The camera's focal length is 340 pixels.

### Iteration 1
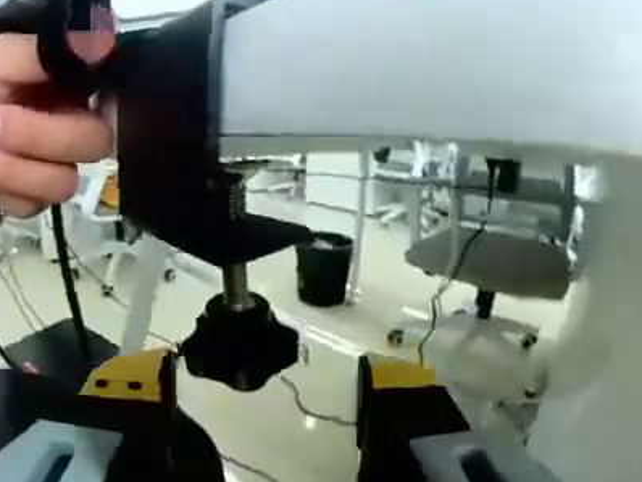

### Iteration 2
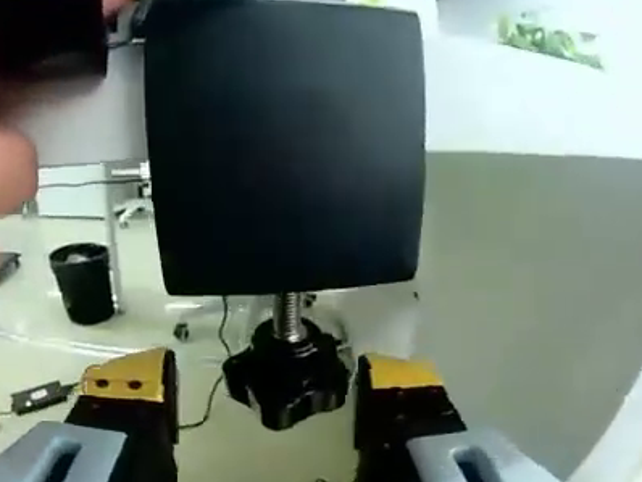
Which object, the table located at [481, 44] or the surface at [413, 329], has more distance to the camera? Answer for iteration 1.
The surface at [413, 329] is further.
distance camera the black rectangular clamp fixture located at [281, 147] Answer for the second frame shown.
55 millimeters.
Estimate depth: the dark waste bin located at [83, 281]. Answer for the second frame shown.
About 1076 millimeters.
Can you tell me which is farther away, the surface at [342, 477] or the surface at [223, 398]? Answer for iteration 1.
My answer is the surface at [223, 398].
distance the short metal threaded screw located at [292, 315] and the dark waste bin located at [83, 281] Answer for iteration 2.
Somewhere around 1333 millimeters.
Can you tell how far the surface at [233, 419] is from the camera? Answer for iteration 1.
815 millimeters from the camera.
